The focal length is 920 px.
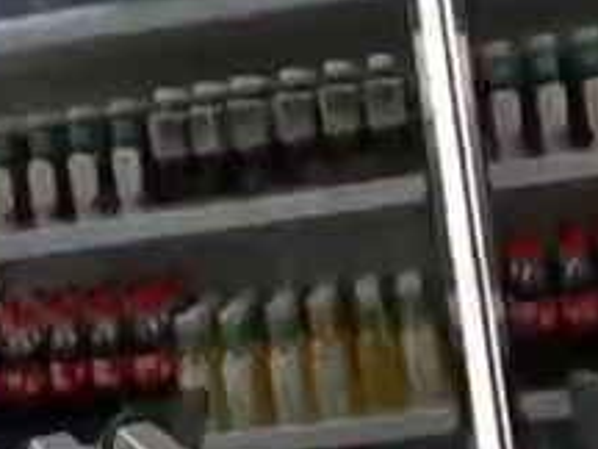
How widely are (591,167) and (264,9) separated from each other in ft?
1.913

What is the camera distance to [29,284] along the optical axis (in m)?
1.885

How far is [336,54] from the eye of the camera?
1.777 meters

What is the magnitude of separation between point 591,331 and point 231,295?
24.27 inches

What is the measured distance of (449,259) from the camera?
4.216 feet

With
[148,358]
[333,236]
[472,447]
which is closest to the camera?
[472,447]

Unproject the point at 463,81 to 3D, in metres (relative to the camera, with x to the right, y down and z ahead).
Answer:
(0.235, -0.202, 1.288)

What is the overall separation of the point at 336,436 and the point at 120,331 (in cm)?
39.1

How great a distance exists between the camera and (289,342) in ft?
4.807

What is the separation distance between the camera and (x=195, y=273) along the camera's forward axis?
1.817 metres

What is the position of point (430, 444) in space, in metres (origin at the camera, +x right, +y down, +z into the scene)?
(0.231, 0.382, 1.592)

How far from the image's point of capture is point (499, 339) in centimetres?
129.0

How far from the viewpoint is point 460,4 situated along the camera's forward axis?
1.307 metres

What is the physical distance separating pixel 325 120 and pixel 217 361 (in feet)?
1.385

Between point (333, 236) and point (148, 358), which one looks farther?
point (333, 236)

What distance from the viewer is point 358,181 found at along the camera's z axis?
1.485m

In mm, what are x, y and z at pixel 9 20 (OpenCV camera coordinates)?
(-491, -348, 1601)

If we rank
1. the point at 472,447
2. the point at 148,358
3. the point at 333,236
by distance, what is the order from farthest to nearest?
the point at 333,236
the point at 148,358
the point at 472,447

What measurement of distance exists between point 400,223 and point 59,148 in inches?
25.28

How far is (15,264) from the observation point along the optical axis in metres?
1.887

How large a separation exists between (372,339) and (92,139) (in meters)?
0.571

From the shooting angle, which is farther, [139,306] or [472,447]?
[139,306]
